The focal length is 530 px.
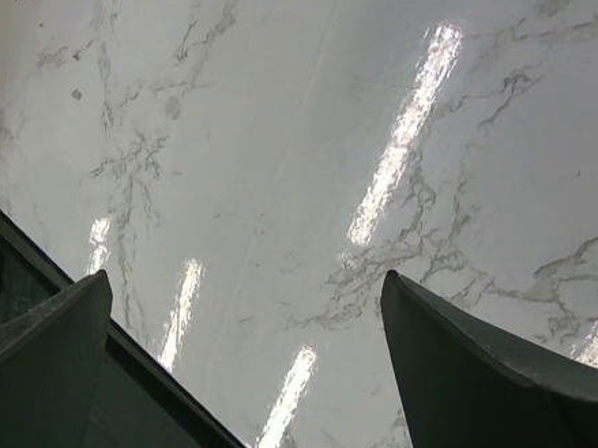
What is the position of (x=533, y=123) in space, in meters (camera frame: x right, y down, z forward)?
(0.086, -0.037, 0.204)

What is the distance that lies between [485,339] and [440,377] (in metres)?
0.014

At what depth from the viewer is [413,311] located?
12.5 centimetres

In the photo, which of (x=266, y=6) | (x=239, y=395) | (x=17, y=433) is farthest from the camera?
(x=239, y=395)

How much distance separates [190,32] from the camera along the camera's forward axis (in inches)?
11.12

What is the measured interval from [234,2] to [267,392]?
0.700 ft

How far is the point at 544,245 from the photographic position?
0.692 ft

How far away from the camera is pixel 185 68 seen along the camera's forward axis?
29.0 cm

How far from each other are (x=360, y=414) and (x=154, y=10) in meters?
0.246

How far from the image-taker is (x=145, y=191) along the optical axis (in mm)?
328

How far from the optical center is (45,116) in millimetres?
372

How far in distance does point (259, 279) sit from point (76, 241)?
0.558ft

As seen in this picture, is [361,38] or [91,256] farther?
[91,256]

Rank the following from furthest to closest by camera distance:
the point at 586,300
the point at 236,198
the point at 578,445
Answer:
1. the point at 236,198
2. the point at 586,300
3. the point at 578,445

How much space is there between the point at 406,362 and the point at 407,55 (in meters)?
0.140

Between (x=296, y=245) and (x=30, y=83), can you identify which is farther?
(x=30, y=83)

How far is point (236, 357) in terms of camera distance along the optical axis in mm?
315

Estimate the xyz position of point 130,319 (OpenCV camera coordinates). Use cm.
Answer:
(-11.9, 6.7, 36.5)

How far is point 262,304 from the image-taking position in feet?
0.967

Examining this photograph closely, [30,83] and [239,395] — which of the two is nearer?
[239,395]

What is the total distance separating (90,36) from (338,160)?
0.630ft

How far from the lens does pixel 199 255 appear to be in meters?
0.314

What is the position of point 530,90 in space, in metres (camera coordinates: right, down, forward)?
(0.084, -0.049, 0.202)
